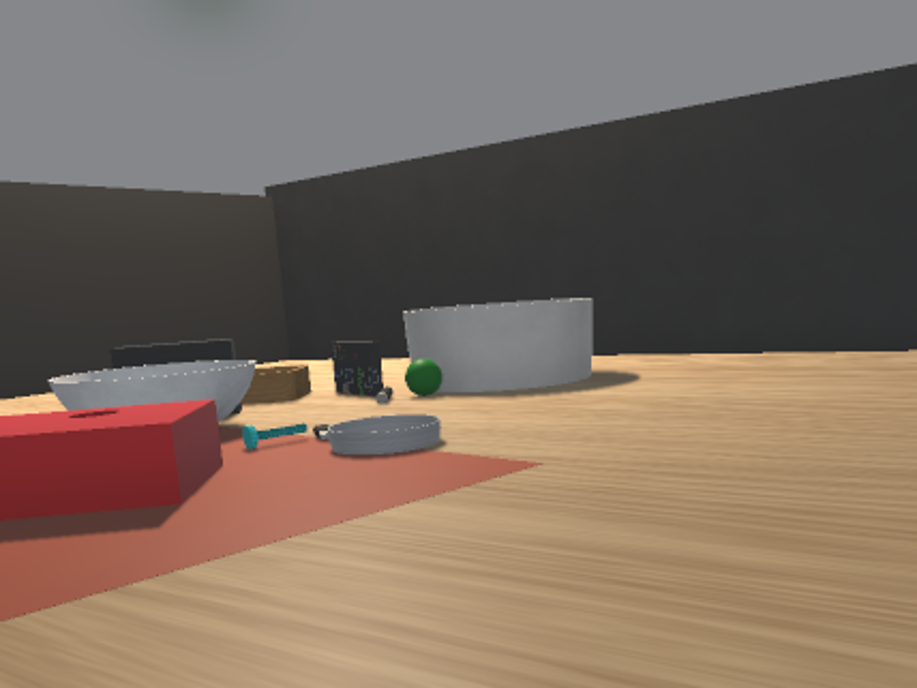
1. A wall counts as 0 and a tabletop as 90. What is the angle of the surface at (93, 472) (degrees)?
0
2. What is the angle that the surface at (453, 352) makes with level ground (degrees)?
86
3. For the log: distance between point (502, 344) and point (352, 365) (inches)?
7.7
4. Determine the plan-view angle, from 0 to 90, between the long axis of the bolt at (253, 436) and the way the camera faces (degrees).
54
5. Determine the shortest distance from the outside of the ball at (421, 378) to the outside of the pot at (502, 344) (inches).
0.3
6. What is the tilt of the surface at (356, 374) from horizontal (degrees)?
90
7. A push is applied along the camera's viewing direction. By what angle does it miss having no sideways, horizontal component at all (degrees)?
87
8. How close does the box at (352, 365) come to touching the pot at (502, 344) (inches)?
1.7
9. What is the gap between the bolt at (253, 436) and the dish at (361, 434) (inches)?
1.8
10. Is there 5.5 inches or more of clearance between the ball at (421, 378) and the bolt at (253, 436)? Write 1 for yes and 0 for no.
1
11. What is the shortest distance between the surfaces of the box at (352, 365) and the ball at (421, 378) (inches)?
1.8
